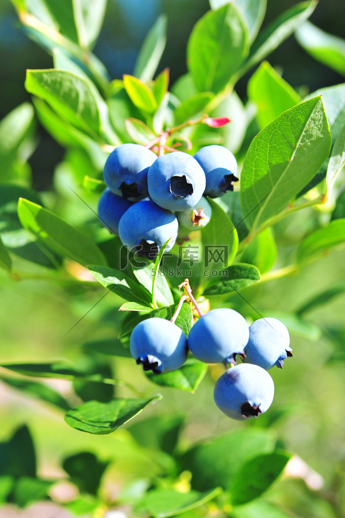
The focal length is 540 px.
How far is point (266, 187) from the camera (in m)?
0.16
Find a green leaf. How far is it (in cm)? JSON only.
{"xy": [283, 160], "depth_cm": 15.0}
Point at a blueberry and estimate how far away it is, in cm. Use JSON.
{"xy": [219, 336], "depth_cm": 12.4}
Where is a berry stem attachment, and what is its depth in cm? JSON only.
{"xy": [190, 296], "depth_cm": 13.8}
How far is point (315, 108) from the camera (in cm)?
13.7
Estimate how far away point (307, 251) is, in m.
0.20
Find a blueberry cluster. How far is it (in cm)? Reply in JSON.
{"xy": [222, 348], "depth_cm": 12.5}
